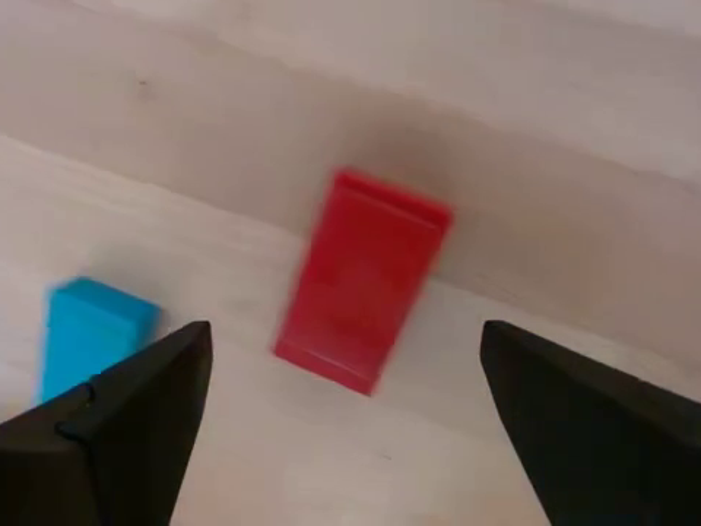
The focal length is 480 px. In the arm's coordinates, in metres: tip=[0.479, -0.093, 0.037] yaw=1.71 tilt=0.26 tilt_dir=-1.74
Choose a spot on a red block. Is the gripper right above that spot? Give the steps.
Red block: pixel (384, 225)
Going straight down, the gripper lands at: (370, 297)
Gap right in the picture ≈ 0.003 m
Gap up in the picture ≈ 0.021 m
Picture right, in the arm's axes = (cos(yaw), sin(yaw)) = (cos(1.71), sin(1.71)) = (-0.139, 0.990)
Picture up, in the arm's axes = (-sin(yaw), cos(yaw)) = (-0.990, -0.139)
Move = gap right × picture right + gap up × picture up = 0.003 × (-0.139, 0.990) + 0.021 × (-0.990, -0.139) = (-0.021, 0.000) m
Target = tip + move = (0.479, -0.093) + (-0.021, 0.000) = (0.458, -0.093) m
Length of the move = √((-0.021)² + 0.000²) = 0.021 m
Lined up (within 0.02 m)? 0.021 ≥ 0.02, so no
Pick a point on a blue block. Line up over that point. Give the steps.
Blue block: pixel (101, 322)
Going straight down, the gripper lands at: (370, 297)
Gap right in the picture ≈ -0.089 m
Gap up in the picture ≈ -0.017 m
Picture right, in the arm's axes = (cos(yaw), sin(yaw)) = (cos(1.71), sin(1.71)) = (-0.139, 0.990)
Picture up, in the arm's axes = (-sin(yaw), cos(yaw)) = (-0.990, -0.139)
Move = gap right × picture right + gap up × picture up = -0.089 × (-0.139, 0.990) + (-0.017) × (-0.990, -0.139) = (0.029, -0.086) m
Target = tip + move = (0.479, -0.093) + (0.029, -0.086) = (0.508, -0.179) m
Length of the move = √(0.029² + (-0.086)²) = 0.091 m
Already lined up (within 0.02 m)? 0.091 ≥ 0.02, so no
